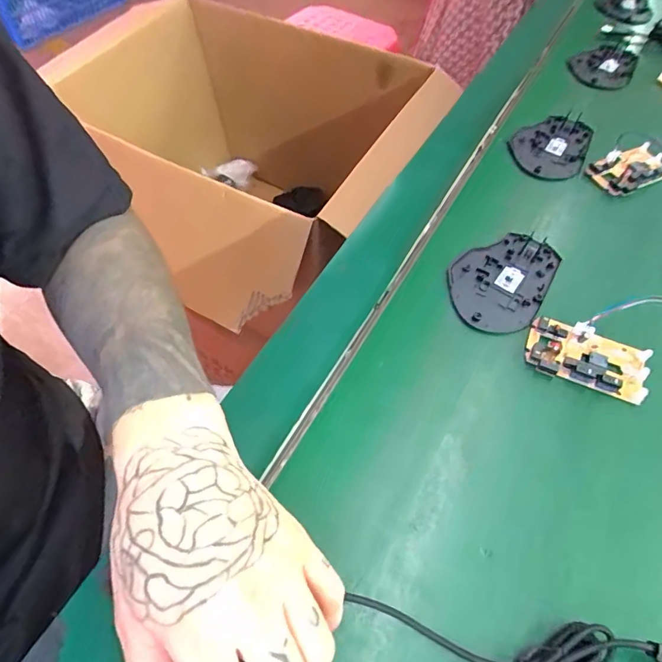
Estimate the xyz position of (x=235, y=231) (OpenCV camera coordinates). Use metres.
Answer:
(-0.131, -0.137, 0.639)

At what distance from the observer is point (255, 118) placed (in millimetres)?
1032

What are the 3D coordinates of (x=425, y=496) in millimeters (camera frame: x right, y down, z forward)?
(58, 101, 285)

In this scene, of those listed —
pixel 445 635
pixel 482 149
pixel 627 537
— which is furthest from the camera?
pixel 482 149

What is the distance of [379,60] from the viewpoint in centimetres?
75.1

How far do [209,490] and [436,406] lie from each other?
6.69 inches

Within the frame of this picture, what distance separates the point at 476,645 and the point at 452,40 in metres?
1.329

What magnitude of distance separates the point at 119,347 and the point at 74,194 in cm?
11.6

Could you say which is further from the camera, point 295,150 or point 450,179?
point 295,150

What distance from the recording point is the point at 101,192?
12.72 inches

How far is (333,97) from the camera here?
847 mm

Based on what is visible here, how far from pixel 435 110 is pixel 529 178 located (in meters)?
0.424

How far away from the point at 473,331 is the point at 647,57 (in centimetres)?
56.5

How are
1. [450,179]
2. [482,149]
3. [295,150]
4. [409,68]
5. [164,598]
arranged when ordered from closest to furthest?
[164,598] → [450,179] → [482,149] → [409,68] → [295,150]

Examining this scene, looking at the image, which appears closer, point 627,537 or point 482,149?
point 627,537

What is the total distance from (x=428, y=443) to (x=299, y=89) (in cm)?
79.5

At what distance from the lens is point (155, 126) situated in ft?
3.939

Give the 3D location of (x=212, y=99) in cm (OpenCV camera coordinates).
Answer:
(-27.4, -53.4, 107.3)

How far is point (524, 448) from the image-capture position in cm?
30.4

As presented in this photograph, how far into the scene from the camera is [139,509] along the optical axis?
0.664ft

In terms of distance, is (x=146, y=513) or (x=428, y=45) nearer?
(x=146, y=513)

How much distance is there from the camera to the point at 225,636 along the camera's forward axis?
18.0 centimetres

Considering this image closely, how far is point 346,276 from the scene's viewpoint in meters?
0.376
